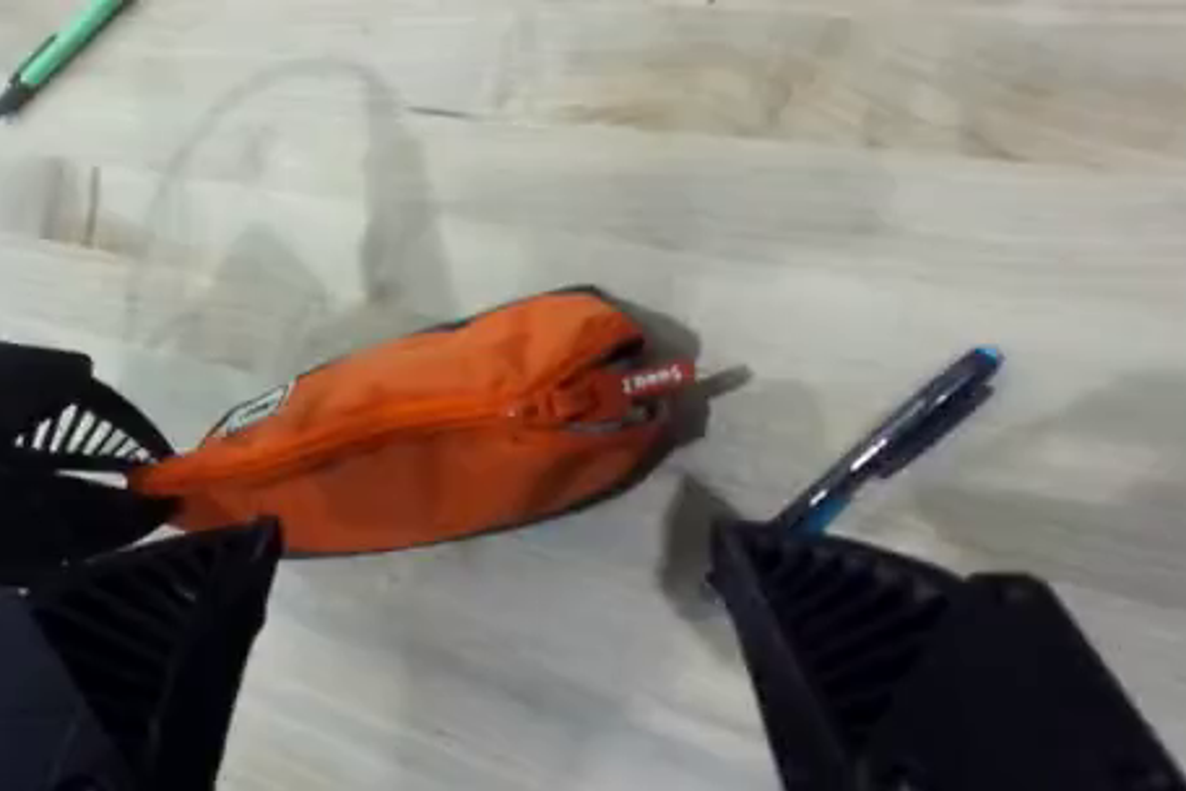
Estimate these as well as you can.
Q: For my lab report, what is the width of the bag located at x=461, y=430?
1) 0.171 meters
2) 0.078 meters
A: 2
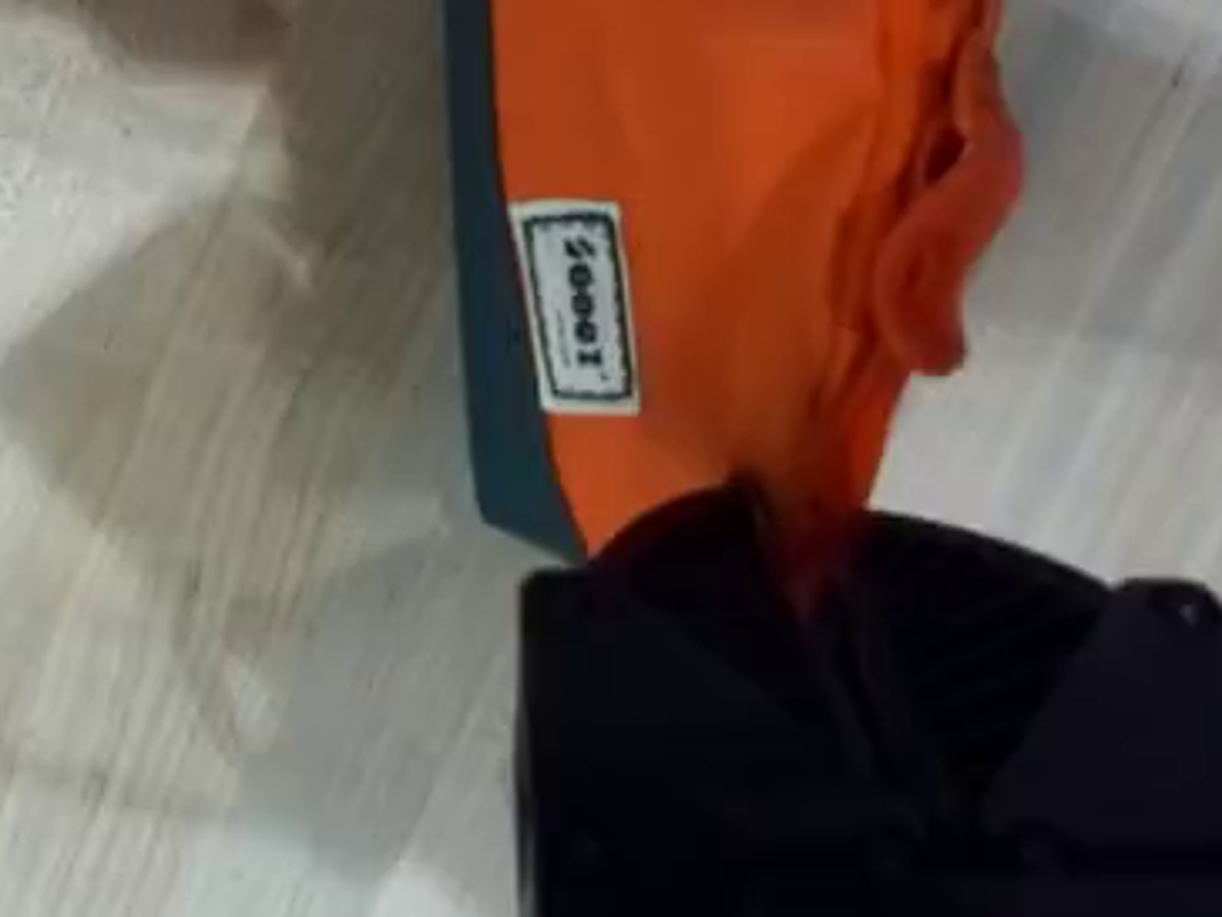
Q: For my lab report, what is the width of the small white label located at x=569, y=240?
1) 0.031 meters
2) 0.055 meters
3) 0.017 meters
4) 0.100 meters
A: 3
